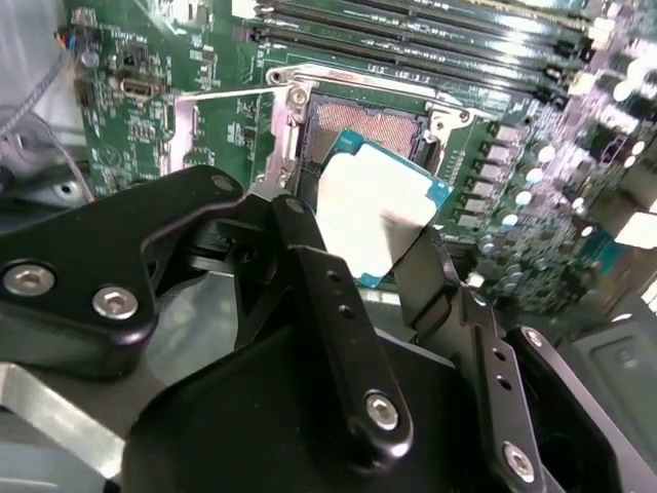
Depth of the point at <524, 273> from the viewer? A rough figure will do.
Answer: The camera is 258 millimetres from the point at <524, 273>.
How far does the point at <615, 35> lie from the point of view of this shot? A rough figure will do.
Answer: The point at <615, 35> sits about 177 millimetres away.
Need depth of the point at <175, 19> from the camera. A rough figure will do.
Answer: I'd estimate 180 millimetres.
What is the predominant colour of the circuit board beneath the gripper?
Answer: The circuit board is predominantly green.
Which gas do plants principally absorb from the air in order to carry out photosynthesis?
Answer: Plants principally absorb carbon dioxide from the air for photosynthesis.
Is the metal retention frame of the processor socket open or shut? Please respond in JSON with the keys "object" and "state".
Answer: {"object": "socket retention frame", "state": "open"}
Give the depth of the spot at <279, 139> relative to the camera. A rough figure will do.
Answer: The spot at <279, 139> sits about 199 millimetres away.
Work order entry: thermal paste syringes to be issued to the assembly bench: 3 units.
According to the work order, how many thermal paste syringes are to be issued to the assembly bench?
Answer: The work order specifies that 3 units are to be issued.
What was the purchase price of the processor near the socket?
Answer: The purchase price of the processor cannot be determined from the photograph.
